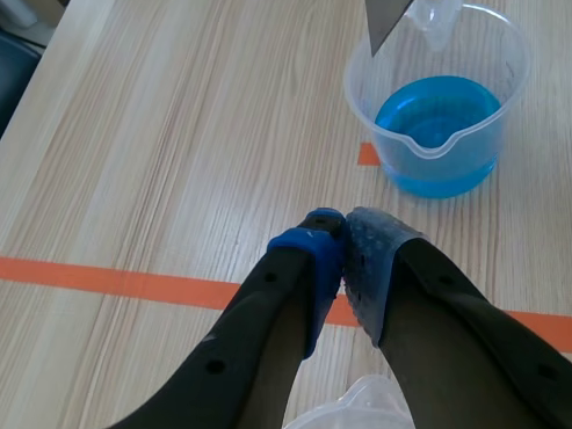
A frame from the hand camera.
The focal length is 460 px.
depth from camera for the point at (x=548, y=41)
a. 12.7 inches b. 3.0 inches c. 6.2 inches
a.
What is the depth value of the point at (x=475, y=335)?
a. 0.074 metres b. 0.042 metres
a.
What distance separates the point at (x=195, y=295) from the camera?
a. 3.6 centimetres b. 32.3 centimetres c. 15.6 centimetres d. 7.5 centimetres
b.
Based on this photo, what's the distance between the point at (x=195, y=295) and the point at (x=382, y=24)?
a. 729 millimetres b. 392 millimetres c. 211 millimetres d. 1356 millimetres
c.
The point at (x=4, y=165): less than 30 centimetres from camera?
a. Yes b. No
b.
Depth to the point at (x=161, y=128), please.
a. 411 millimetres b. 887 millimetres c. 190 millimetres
a.
